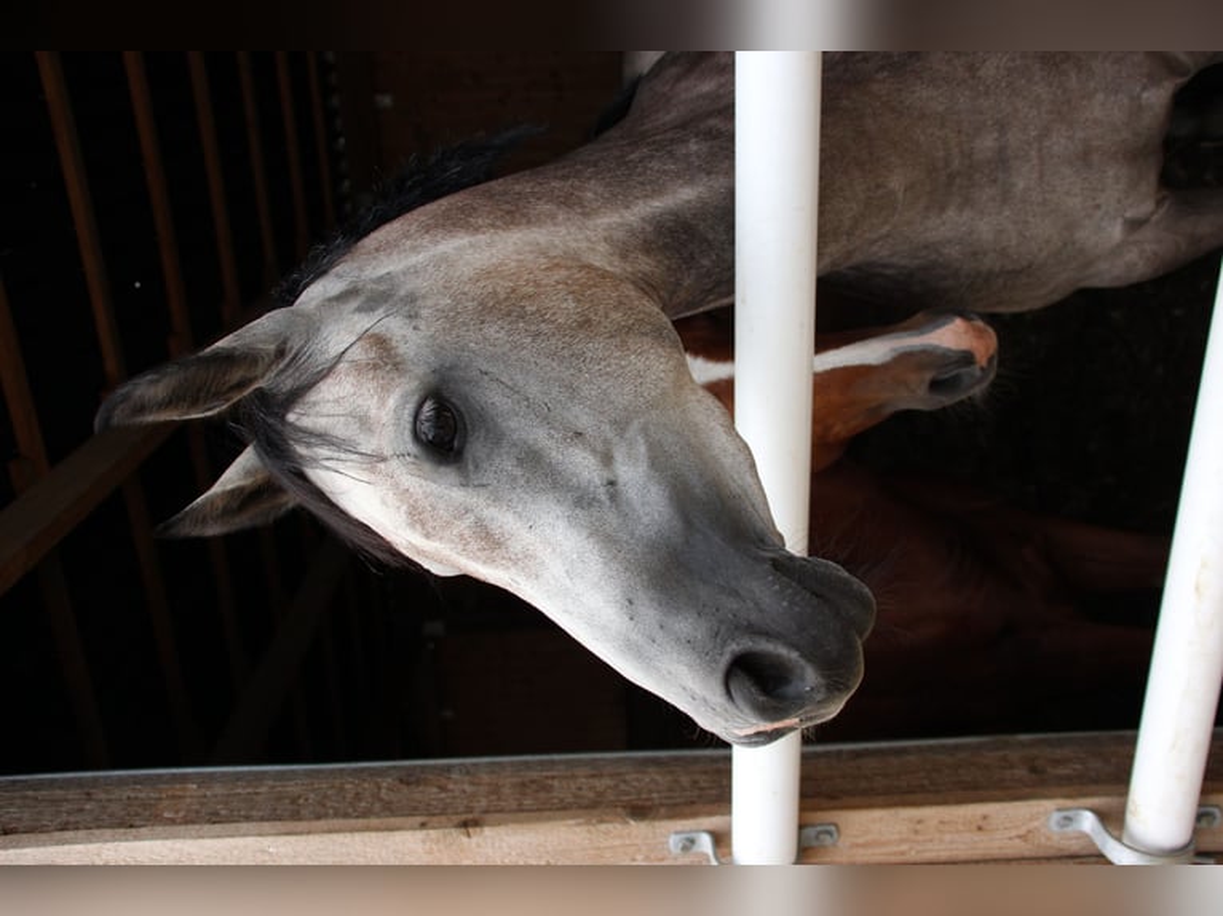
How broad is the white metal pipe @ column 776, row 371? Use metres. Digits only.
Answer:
0.06
